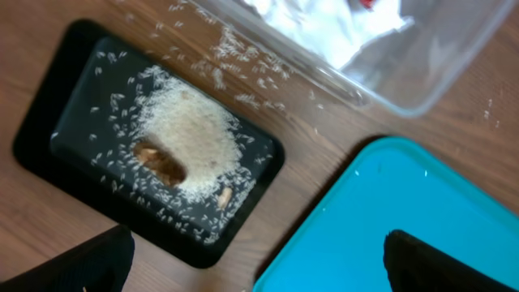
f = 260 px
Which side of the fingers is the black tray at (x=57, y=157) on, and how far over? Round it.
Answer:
left: 0.25 meters
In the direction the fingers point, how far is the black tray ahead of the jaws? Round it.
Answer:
0.21 meters
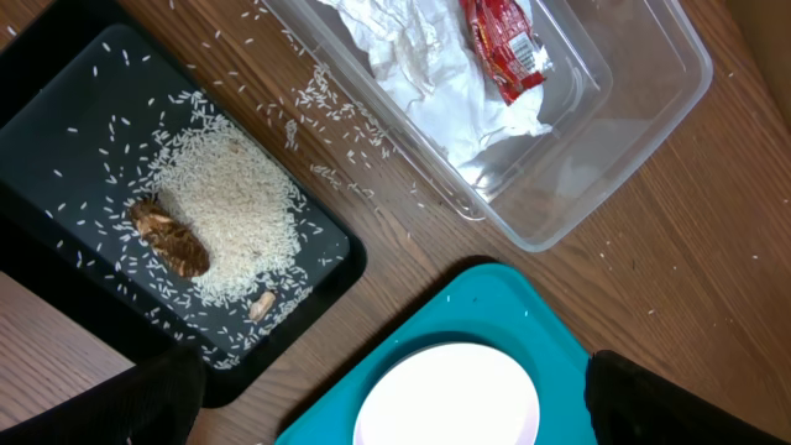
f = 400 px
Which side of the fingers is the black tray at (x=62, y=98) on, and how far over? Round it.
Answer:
left: 0.24 meters
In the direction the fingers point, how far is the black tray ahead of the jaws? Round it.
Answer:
0.22 meters
